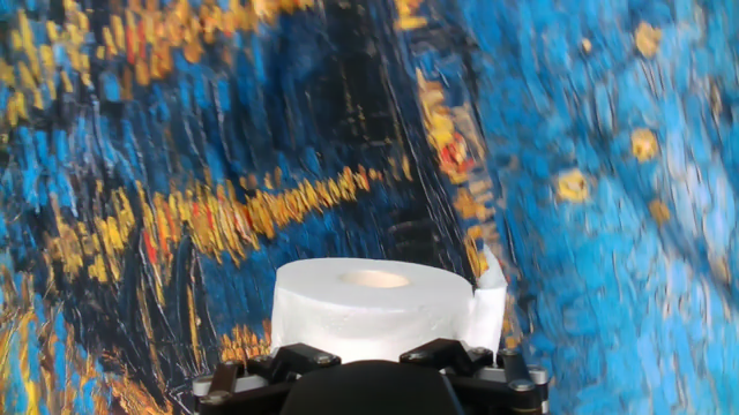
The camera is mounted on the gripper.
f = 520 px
If you measured straight from the point at (430,70) to the point at (144,284) with a ruler, what would you get? Tell me briefly. About 26.5 cm.
How far is the point at (184,276) from where the picture was taken? Tell me briefly. About 39.0 cm from the camera.
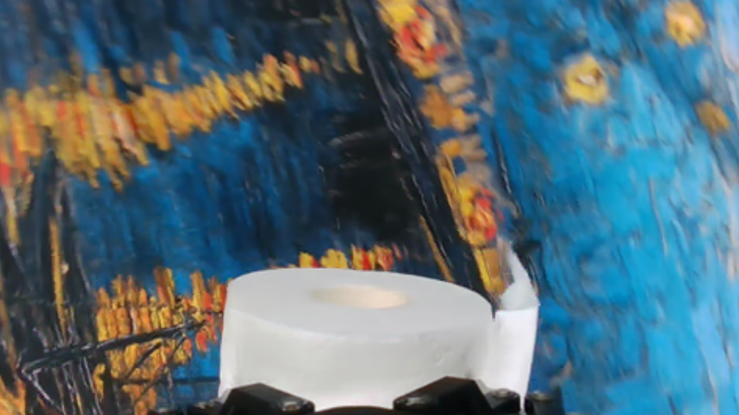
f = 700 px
If you measured straight from the point at (705,392) to the point at (116,379) with a ruler, what would you get? Tell me briefly. About 32.8 cm.
How far is the point at (116,379) from where the picture was taken? Tell me briefly. About 38.4 cm from the camera.
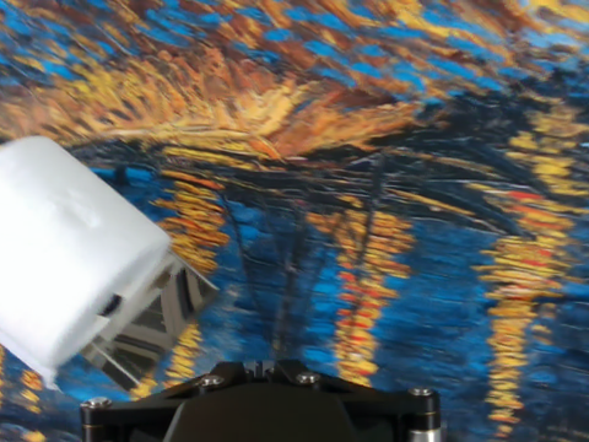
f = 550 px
If you measured straight from the point at (131,119) to the point at (135,397) with a ruler, what would you get? Tell me briefly. About 21.7 cm.
How far is the point at (565,231) from where the picture was taken? Tell me briefly. About 42.4 cm from the camera.
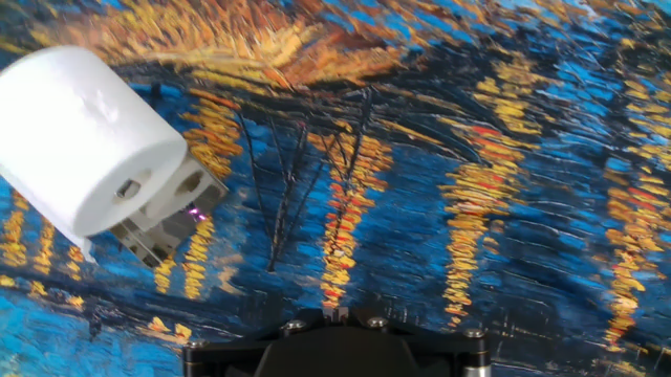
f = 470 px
If you measured straight from the point at (163,41) to the point at (108,288) with a ruler, what would you get? Tell me briefly. About 24.1 cm.
How far is the point at (565,140) from where the picture was taken? Tell me briefly. About 42.2 cm from the camera.
